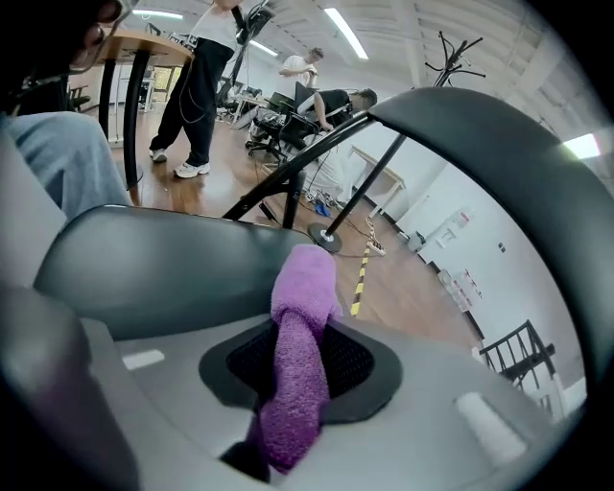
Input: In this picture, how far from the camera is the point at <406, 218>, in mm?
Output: I'd say 2349 mm.
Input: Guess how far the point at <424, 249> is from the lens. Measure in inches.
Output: It's about 86.6 in away.
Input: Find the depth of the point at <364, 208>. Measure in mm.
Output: It's 2344 mm away.
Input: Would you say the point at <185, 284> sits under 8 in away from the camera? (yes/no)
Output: Yes
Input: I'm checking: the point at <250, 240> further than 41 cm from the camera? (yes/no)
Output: No
